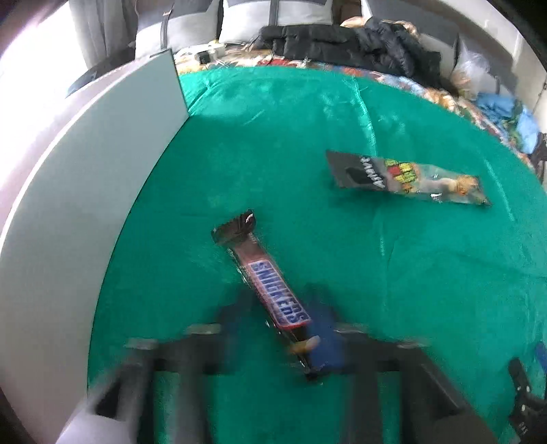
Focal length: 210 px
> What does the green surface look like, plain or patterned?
Mostly plain, with some faint creases.
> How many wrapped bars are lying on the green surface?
There are two wrapped bars on the green surface.
> How much distance separates the camera from the green cloth at (341, 255)?
134 millimetres
> Estimate how far from the lens the spot at (341, 406) is.
89 millimetres
> Find the depth of the spot at (333, 323).
85 millimetres
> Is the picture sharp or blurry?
Somewhat blurry and low in detail.
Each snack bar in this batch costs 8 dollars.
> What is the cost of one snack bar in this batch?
Each snack bar costs 8 dollars.
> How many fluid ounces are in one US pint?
16 fluid ounces.
